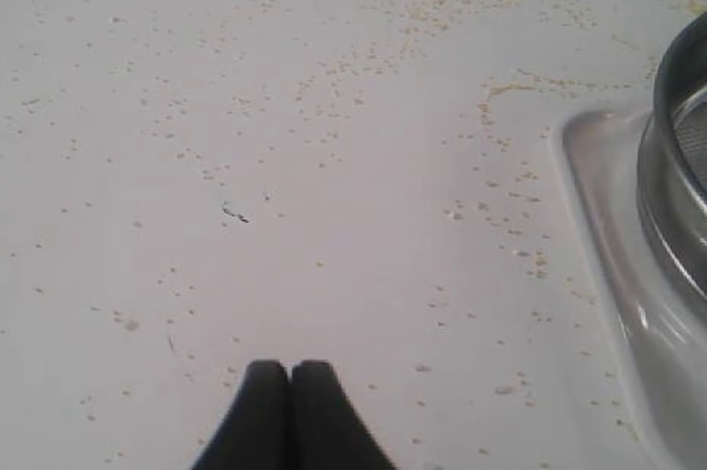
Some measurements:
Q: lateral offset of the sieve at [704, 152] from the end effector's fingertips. Right by 0.18 metres.
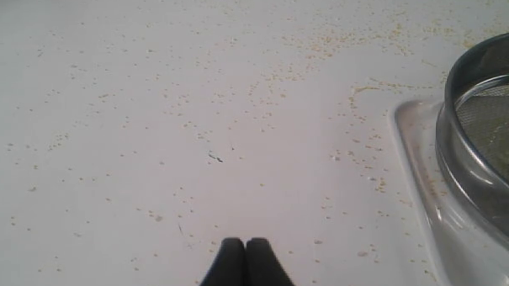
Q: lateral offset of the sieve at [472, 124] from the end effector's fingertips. Right by 0.18 metres.
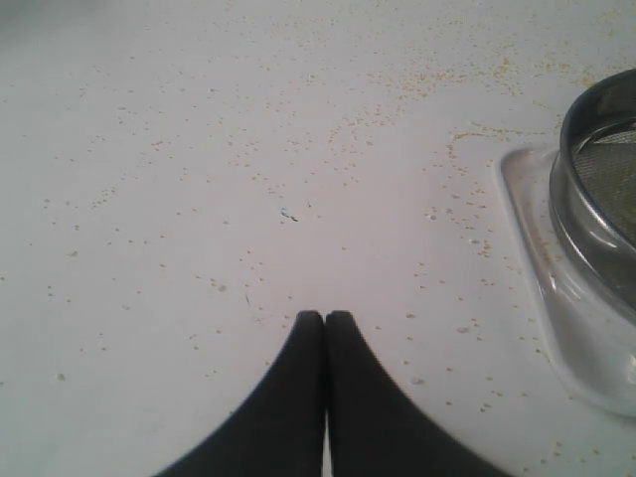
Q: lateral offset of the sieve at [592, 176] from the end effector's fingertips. Right by 0.18 metres.
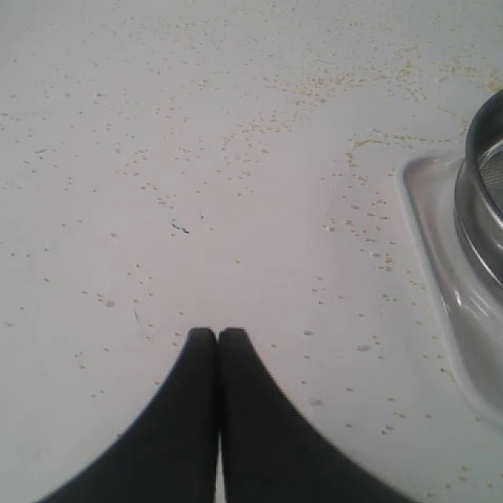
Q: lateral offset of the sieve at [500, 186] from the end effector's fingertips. Right by 0.18 metres.
